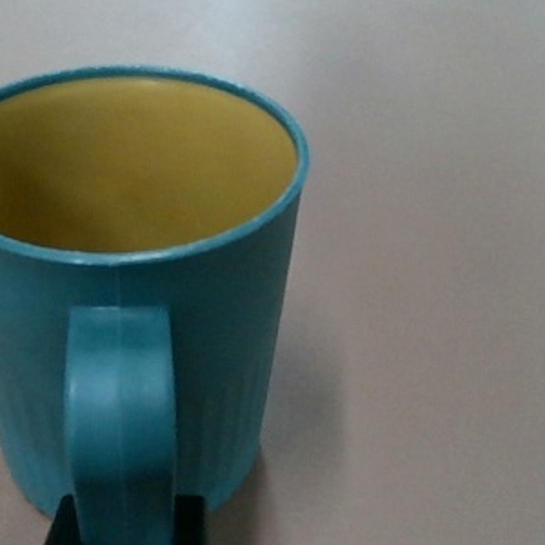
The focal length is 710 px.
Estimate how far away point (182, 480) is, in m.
0.158
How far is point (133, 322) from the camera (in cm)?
11.9
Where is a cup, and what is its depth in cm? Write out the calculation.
Position in the image: (117, 204)
Endpoints: (88, 69), (214, 507)
Apparent size = sqrt((214 - 88)^2 + (507 - 69)^2) = 456 px
Real size: about 11.2 cm
Distance from the camera = focal length * real size / apparent size = 710 * 11.2 / 456 = 17.4 cm
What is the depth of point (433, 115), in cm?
38.3
